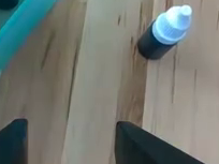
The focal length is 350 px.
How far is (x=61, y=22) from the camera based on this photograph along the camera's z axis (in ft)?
0.729

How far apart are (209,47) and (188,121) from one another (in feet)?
0.178

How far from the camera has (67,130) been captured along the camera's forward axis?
20.1cm

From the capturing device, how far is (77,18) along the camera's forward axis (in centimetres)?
22.6

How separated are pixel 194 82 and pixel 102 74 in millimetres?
60

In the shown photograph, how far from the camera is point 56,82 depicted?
209 millimetres

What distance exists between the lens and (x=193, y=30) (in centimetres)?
24.6

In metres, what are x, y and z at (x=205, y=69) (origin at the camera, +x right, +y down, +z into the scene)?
(0.060, -0.008, 0.239)

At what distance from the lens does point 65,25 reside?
222 millimetres

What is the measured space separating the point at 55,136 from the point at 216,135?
0.099 meters

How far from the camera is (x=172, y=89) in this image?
0.228 m

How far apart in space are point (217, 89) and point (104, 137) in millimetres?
81

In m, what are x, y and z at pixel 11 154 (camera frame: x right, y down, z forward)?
(-0.022, 0.017, 0.077)

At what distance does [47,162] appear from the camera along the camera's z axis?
0.193 m

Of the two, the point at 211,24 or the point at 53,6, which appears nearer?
the point at 53,6

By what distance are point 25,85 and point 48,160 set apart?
4.6 centimetres

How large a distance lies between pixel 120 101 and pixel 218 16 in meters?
0.096

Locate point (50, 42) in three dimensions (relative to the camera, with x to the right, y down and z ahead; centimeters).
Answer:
(-3.7, -2.5, 21.6)

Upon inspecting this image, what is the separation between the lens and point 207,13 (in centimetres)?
25.3
